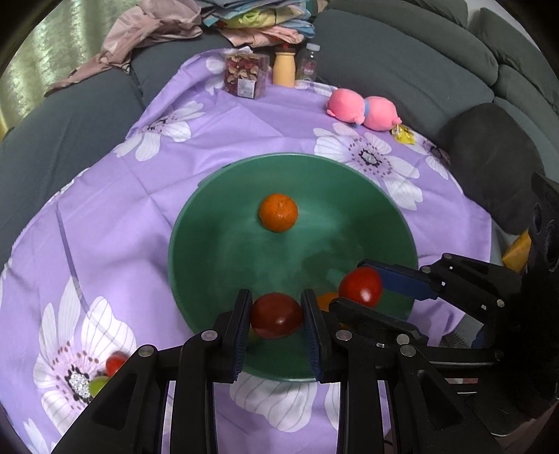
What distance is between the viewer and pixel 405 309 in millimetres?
136

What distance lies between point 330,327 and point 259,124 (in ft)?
1.19

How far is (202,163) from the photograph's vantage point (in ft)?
0.93

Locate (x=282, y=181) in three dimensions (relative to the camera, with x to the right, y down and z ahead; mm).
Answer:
(4, -64, 232)

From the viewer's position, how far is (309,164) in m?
0.22

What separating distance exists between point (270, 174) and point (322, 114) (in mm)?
335

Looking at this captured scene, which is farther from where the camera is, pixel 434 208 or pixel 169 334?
pixel 434 208

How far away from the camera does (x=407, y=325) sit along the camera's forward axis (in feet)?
0.29

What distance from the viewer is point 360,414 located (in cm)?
4.1

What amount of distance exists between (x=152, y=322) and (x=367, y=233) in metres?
0.24

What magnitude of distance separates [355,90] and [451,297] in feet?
2.07

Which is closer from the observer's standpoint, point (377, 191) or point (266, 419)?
point (266, 419)

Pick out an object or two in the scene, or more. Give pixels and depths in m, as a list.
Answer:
- orange (278, 212): 0.227 m
- purple flowered cloth (115, 217): 0.243 m
- green bowl (209, 251): 0.211 m
- dark red tomato (276, 314): 0.103 m

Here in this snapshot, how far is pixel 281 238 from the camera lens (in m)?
0.25

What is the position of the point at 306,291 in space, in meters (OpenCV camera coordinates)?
(0.015, 0.029, 0.115)

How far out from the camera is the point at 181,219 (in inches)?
6.47

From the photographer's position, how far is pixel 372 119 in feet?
1.34

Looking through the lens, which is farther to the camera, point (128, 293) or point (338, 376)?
point (128, 293)
